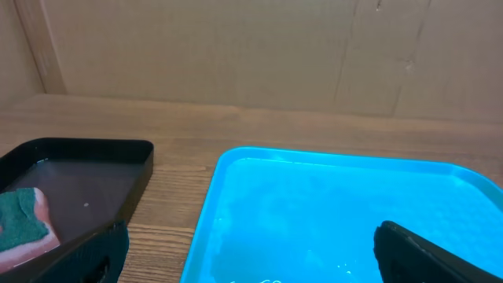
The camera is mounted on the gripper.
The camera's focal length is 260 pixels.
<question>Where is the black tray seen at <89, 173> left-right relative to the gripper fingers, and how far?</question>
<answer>left by 0.234 meters</answer>
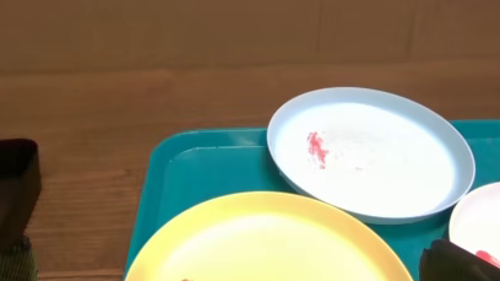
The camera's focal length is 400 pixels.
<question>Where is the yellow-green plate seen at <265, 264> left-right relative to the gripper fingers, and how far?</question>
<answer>right by 0.027 meters</answer>
